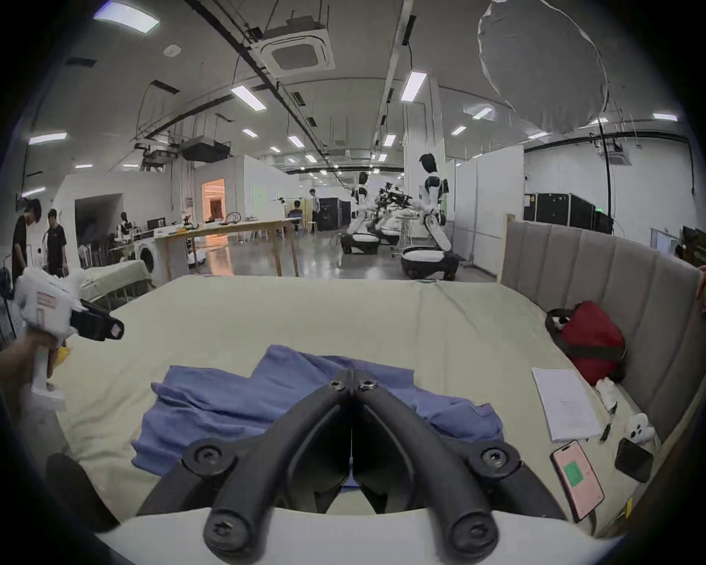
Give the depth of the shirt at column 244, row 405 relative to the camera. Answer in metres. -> Approximately 0.306 metres.
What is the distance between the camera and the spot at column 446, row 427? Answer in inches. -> Approximately 9.8 inches.
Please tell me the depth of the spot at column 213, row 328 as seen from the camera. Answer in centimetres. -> Approximately 56.0 centimetres.
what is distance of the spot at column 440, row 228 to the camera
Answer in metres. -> Approximately 2.327 metres.
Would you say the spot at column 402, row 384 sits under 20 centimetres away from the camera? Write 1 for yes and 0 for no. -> 0
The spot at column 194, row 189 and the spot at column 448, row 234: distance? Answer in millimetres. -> Approximately 8493 millimetres.
